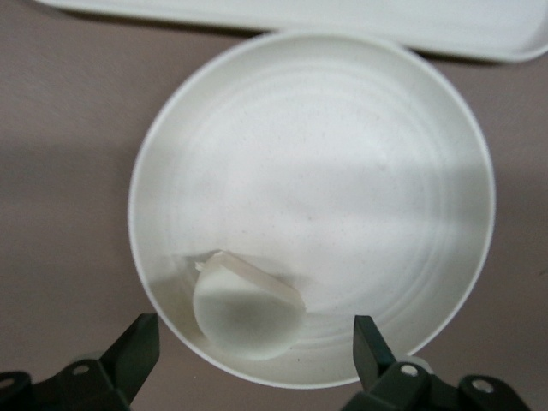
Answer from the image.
Question: Let me know whether the spot at pixel (57, 13) is farther from the camera than 300 mm. Answer yes or no.
Answer: No

Question: What's the spatial distance between the spot at pixel (347, 366) and the spot at pixel (434, 286)?
Answer: 75 mm

Question: Is there a plate in view? Answer yes or no.
Answer: Yes

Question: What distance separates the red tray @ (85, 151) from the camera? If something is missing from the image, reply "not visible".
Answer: not visible

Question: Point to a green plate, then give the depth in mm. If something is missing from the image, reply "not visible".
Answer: not visible

